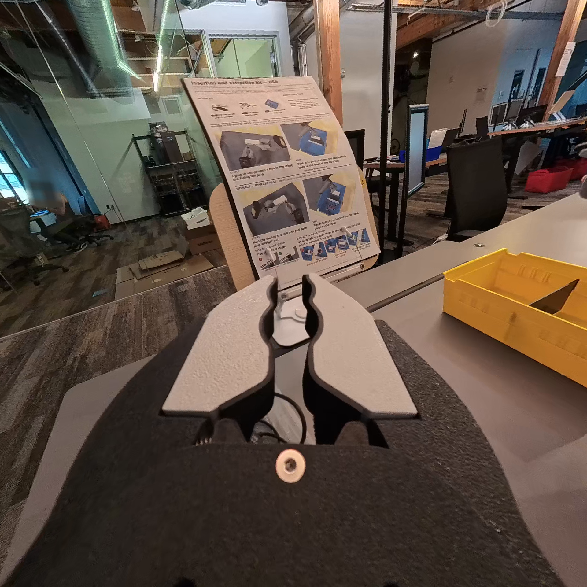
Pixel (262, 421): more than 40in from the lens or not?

No.

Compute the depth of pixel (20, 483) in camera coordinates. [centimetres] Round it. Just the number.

108

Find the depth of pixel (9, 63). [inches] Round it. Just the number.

157

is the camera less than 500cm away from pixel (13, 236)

Yes.

